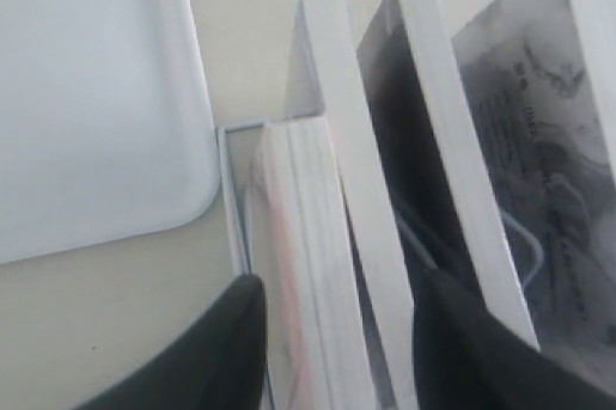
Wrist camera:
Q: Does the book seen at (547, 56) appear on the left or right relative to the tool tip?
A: right
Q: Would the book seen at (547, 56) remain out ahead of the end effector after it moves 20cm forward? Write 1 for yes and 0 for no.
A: 0
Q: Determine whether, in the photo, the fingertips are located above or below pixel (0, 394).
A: above
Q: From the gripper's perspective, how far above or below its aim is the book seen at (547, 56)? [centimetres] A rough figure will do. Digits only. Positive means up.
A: +4
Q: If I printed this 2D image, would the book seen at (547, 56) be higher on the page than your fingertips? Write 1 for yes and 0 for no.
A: 1
